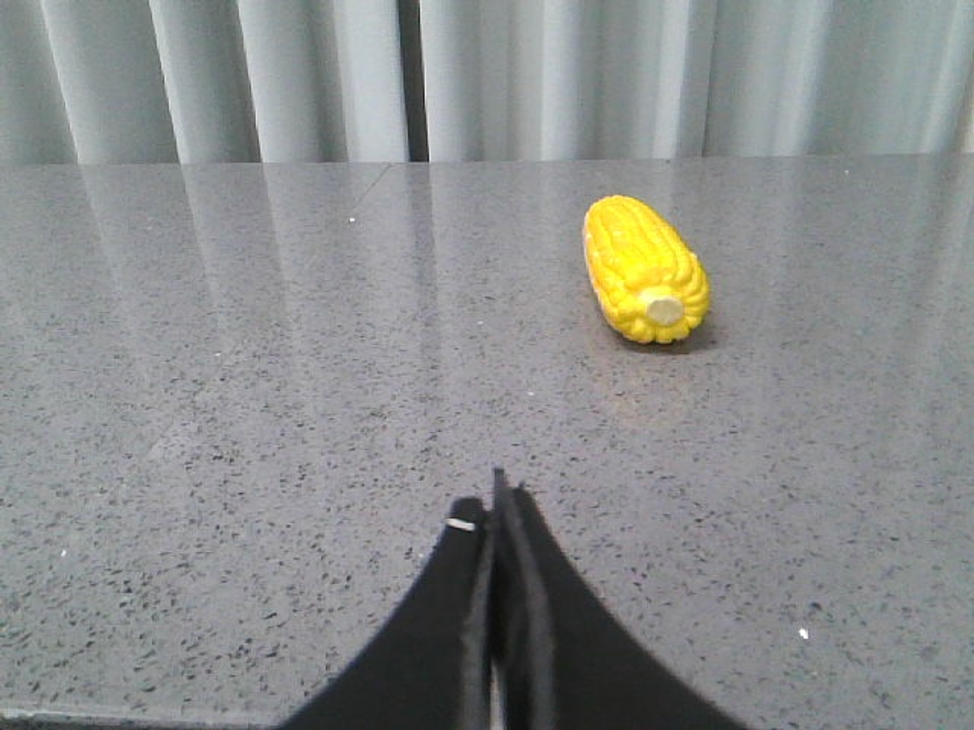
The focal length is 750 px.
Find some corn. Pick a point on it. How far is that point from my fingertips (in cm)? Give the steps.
Where the fingertips would meet: pixel (501, 552), depth ≈ 11.7 cm
Corn: pixel (646, 269), depth ≈ 34.5 cm
Forward = object depth - fingertip depth = 34.5 - 11.7 = 22.8 cm
Right of the fingertips ≈ 7.2 cm
Down from the fingertips ≈ -6.8 cm
Total distance = sqrt(forward^2 + right^2 + down^2) = sqrt(22.8^2 + 7.2^2 + (-6.8)^2) = 24.9 cm
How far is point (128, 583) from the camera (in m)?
0.231
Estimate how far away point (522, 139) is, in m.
0.744
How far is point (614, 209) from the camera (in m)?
0.430
